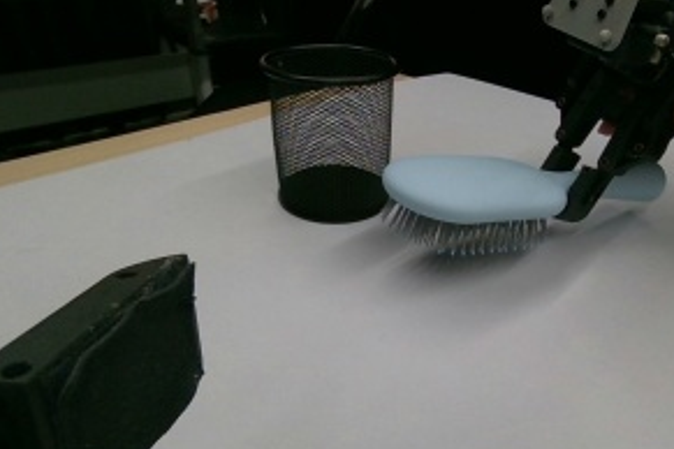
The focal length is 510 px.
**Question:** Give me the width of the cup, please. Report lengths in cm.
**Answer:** 7.5 cm

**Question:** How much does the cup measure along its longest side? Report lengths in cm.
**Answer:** 12.7 cm

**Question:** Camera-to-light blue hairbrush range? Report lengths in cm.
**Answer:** 27.9 cm

